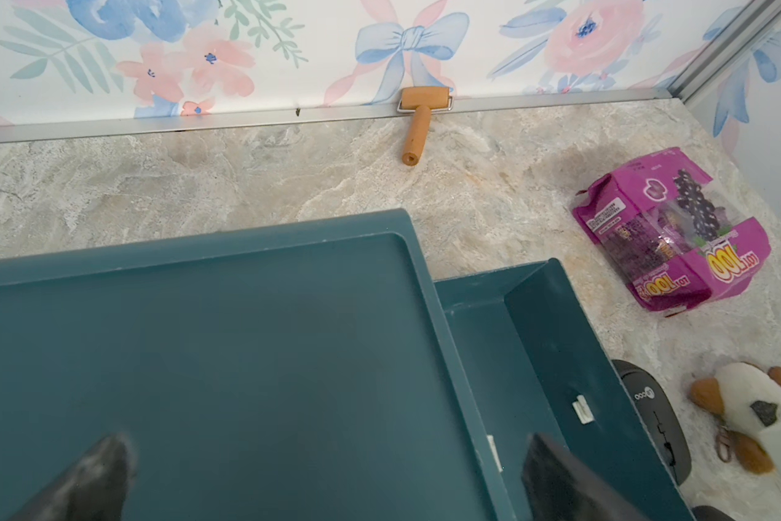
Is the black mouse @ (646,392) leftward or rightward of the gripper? right
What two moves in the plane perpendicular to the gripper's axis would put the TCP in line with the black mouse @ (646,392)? right 27.6cm, then down 20.2cm
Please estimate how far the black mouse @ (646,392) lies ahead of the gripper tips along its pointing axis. approx. 19.3cm
